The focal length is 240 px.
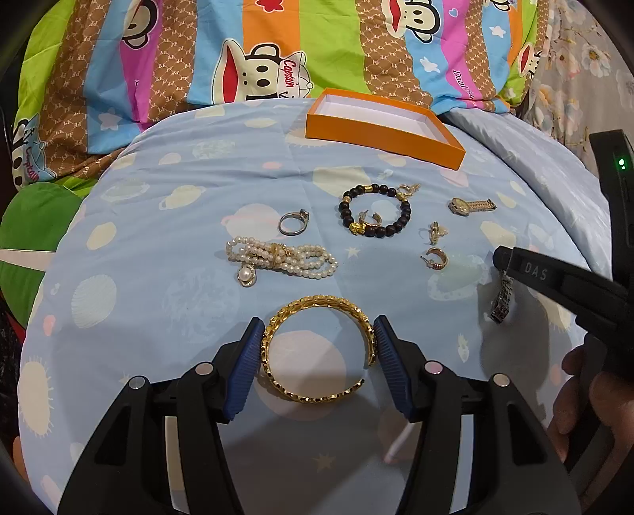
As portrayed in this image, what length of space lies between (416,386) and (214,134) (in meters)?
0.332

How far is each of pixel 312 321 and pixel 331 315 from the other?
0.45 inches

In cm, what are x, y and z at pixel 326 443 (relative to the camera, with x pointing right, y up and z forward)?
(0.5, -8.9, 9.2)

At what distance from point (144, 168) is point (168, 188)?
7.3cm

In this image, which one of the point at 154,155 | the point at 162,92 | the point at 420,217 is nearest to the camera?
the point at 420,217

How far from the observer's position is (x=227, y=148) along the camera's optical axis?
0.248 meters

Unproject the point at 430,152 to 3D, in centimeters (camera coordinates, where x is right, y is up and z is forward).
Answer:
(14.3, 13.1, 26.2)

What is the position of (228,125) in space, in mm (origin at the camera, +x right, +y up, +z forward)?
(-123, 184, 291)

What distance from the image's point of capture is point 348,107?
15.27 inches

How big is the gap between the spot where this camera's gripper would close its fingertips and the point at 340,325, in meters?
0.014

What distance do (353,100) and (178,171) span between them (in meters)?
0.349

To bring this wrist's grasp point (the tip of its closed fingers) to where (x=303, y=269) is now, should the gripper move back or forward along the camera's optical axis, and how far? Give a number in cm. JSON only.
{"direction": "forward", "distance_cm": 2.0}

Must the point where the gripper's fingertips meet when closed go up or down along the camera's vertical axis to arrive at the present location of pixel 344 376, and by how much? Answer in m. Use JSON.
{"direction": "down", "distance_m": 0.026}

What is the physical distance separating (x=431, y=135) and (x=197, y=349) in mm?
428

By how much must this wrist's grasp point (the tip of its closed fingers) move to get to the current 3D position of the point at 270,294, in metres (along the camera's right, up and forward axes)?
(-0.027, 0.013, 0.010)

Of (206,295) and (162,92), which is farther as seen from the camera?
(162,92)

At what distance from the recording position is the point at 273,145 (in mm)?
257

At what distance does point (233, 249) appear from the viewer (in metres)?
0.154

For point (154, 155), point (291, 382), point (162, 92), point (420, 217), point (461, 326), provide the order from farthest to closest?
point (162, 92) > point (154, 155) > point (420, 217) > point (461, 326) > point (291, 382)

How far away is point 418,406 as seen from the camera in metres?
0.058

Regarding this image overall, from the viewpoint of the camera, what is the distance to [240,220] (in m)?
0.177

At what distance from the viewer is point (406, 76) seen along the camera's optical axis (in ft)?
1.491

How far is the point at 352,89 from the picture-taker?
1.437 ft

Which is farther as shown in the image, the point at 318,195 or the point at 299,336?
the point at 318,195

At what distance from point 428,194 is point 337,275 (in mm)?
141

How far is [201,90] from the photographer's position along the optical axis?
1.265 feet
